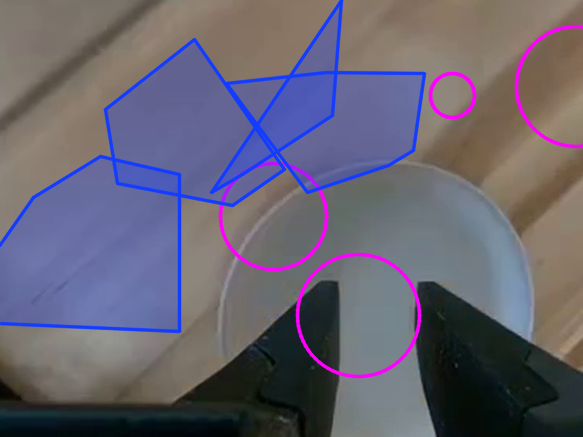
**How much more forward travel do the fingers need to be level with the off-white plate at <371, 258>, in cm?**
Approximately 18.0 cm

